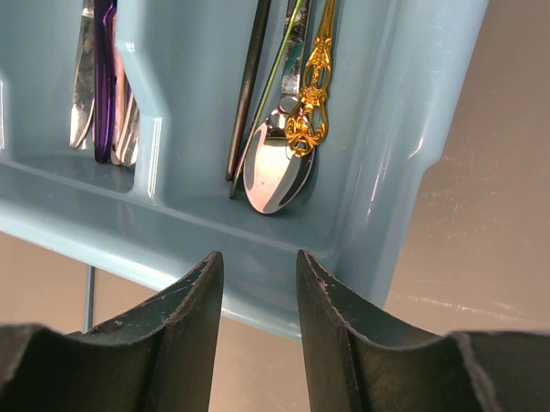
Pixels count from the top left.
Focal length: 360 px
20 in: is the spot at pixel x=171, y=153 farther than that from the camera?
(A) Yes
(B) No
(B) No

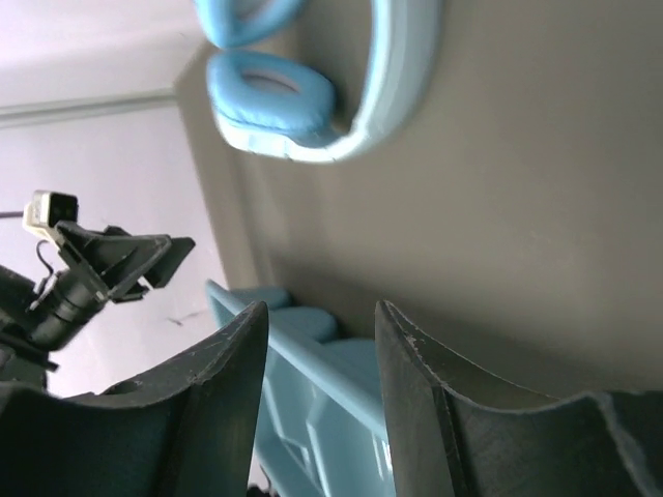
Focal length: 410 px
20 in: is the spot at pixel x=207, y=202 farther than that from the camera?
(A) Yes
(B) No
(A) Yes

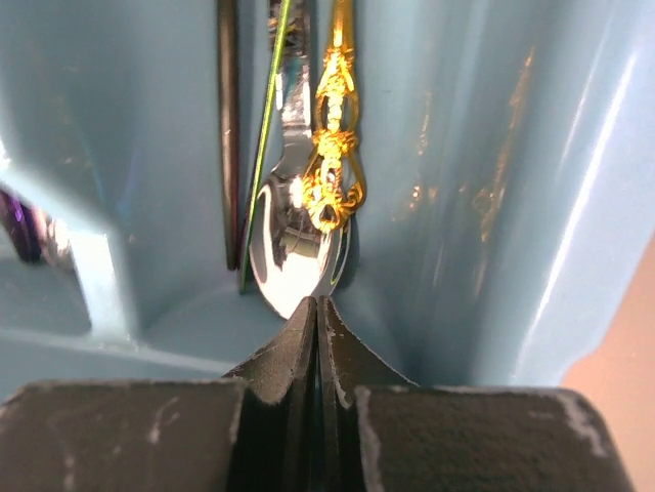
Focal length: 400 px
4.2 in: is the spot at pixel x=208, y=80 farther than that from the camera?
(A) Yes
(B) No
(A) Yes

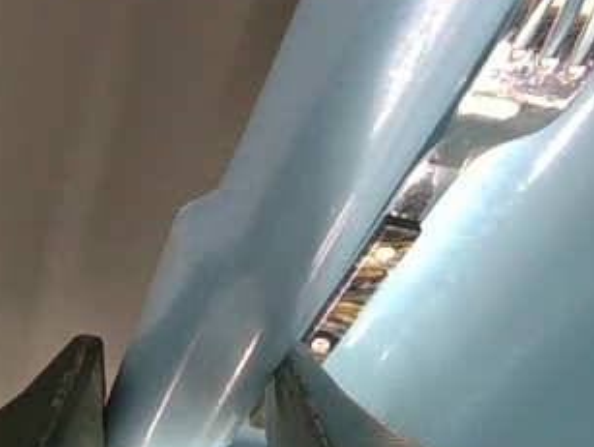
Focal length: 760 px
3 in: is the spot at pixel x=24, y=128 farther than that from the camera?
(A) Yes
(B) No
(A) Yes

